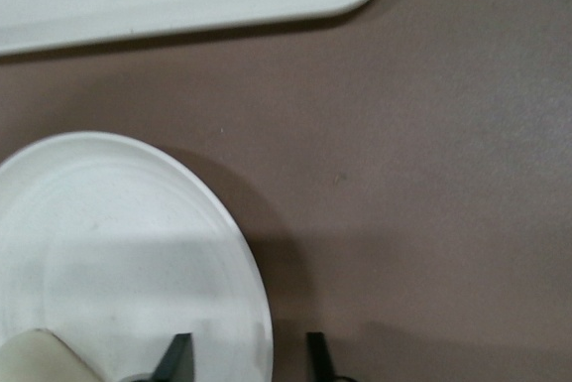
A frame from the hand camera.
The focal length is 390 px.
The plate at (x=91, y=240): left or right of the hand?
Left.
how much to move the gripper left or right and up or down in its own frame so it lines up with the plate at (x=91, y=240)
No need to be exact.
Left 0.09 m, up 0.04 m.
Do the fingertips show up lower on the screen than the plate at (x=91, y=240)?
Yes.
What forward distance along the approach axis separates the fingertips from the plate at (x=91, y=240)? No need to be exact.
0.05 m.
